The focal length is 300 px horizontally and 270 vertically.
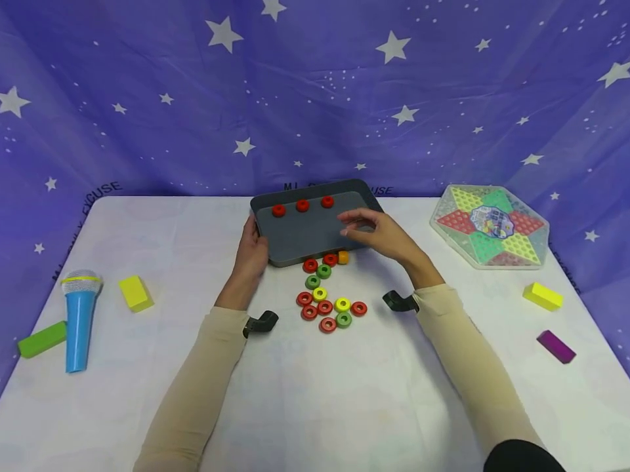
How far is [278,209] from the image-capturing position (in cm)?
65.4

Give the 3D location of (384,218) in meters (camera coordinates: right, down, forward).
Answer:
(0.114, -0.032, 0.490)

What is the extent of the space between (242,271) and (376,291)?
0.833ft

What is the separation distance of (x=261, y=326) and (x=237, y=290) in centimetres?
7.4

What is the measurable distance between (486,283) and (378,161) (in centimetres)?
36.3

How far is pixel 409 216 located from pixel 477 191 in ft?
0.689

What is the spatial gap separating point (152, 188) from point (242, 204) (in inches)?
7.72

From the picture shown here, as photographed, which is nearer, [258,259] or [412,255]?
[412,255]

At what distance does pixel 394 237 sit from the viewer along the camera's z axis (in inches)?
18.39

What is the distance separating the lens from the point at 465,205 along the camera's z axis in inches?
27.73

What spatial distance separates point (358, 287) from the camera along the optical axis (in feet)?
1.888

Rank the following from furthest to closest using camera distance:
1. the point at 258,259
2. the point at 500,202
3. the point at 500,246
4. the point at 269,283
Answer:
the point at 500,202, the point at 500,246, the point at 269,283, the point at 258,259

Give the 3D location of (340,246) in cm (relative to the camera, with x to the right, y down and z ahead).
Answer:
(5.3, 2.3, 61.0)

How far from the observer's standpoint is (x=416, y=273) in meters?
0.451

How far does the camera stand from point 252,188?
71.3 centimetres

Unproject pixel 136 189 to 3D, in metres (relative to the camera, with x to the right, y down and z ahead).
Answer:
(-0.390, -0.112, 0.686)

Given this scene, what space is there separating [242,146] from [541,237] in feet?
2.268

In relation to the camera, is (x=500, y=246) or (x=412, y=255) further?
(x=500, y=246)

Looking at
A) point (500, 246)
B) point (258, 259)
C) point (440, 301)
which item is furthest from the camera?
point (500, 246)

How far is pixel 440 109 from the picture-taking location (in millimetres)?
520

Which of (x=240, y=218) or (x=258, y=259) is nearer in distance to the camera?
(x=258, y=259)

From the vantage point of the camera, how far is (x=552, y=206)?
673 mm

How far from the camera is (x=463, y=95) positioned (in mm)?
488
